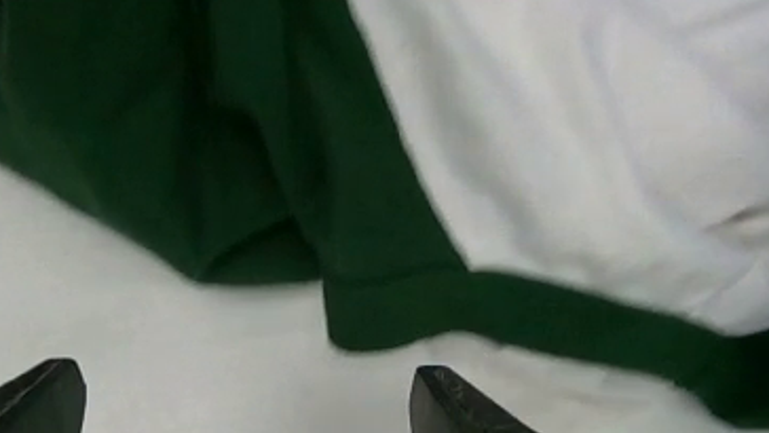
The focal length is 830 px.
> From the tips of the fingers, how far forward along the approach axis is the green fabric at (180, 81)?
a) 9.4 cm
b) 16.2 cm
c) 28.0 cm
a
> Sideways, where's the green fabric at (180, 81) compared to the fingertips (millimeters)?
left 19 mm
